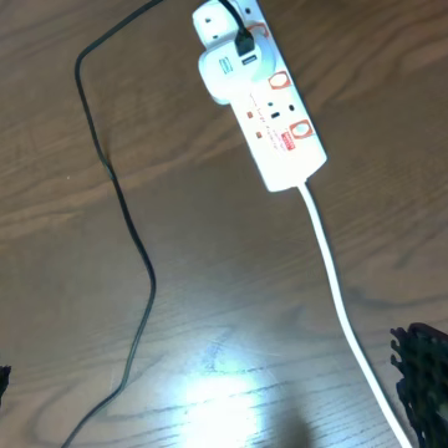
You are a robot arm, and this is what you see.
Operator: I need to point straight at the white adapter at x=249, y=80. How much left/right, how much up/down?
A) right by 5.9 centimetres; up by 3.6 centimetres
B) right by 5.9 centimetres; down by 3.6 centimetres
C) left by 5.9 centimetres; up by 3.6 centimetres
D) left by 5.9 centimetres; down by 3.6 centimetres
Robot: A)
Operator: Forward distance along the gripper's pointing direction, fingertips to the white adapter at x=249, y=80?
A) 70.7 centimetres
B) 32.3 centimetres
C) 14.7 centimetres
Robot: B)
